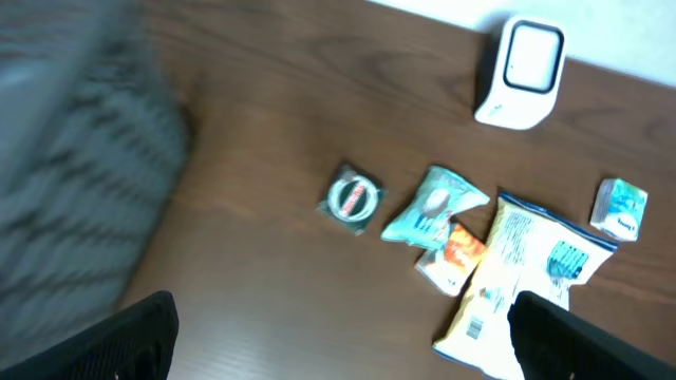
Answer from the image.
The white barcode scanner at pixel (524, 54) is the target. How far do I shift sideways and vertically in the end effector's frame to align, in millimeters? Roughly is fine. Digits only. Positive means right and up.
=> [228, 38]
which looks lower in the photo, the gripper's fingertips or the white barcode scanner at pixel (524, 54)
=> the gripper's fingertips
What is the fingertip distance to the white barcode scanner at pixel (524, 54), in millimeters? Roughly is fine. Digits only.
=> 448
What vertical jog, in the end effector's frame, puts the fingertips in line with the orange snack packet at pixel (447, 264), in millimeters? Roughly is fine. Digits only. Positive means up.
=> -183
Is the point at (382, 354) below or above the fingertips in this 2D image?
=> below
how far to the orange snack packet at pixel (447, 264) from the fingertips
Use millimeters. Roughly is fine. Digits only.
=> 336
